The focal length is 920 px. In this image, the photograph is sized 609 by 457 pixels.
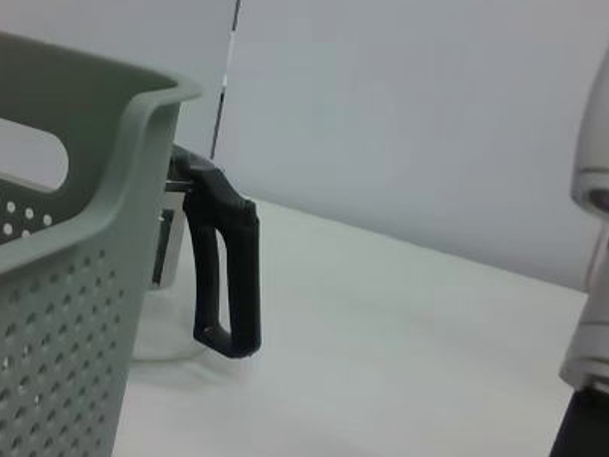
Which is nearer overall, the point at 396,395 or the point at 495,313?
the point at 396,395

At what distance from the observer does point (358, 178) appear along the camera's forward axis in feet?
3.046

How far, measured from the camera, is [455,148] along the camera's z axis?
0.896m

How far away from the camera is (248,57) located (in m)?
0.927

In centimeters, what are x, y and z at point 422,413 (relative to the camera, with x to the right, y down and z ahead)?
(7.0, 11.1, 56.7)

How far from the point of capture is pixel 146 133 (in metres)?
0.300

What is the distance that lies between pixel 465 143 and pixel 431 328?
249 millimetres

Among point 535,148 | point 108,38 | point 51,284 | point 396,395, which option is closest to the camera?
point 51,284

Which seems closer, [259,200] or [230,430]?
[230,430]

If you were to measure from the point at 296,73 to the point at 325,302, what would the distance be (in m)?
0.295

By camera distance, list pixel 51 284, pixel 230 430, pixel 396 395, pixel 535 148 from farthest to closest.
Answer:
1. pixel 535 148
2. pixel 396 395
3. pixel 230 430
4. pixel 51 284

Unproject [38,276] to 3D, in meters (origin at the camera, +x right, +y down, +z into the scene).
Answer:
(-0.076, 0.014, 0.261)

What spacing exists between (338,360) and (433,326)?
121 mm

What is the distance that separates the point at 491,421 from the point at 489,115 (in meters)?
0.380

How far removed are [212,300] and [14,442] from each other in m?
0.270

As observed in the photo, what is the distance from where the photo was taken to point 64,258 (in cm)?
27.4

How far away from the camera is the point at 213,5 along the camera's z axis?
2.872 ft

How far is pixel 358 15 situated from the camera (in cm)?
88.9

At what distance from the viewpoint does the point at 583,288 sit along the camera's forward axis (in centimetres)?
89.9

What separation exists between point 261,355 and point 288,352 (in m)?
0.021

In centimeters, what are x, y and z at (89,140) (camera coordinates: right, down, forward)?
(-9.0, -3.7, 38.1)

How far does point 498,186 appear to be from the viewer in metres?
0.895
